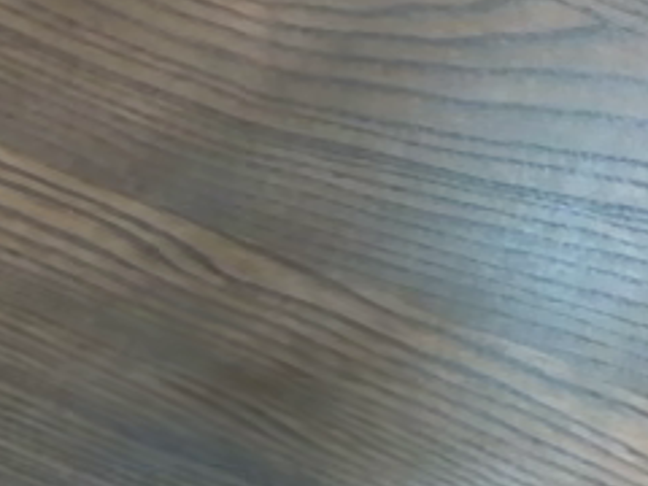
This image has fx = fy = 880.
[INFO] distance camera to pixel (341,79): 0.315 metres
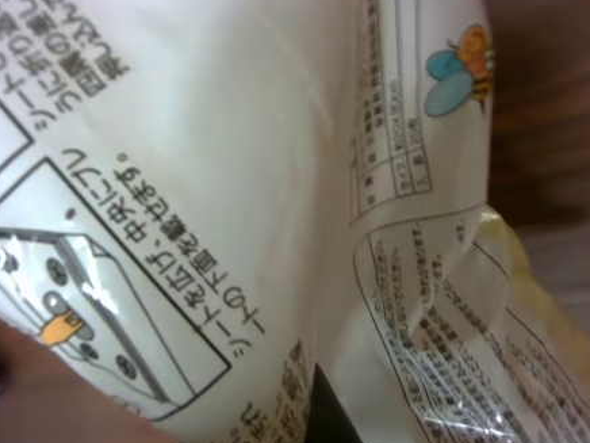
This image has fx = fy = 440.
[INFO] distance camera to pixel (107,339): 0.057 metres
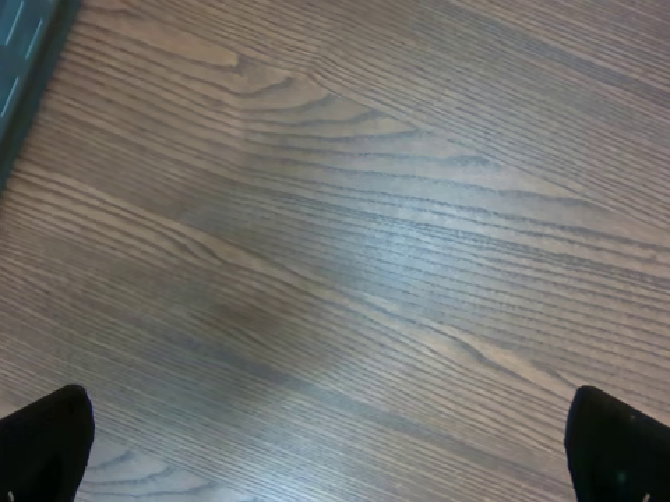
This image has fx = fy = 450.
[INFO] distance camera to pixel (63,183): 0.304 metres
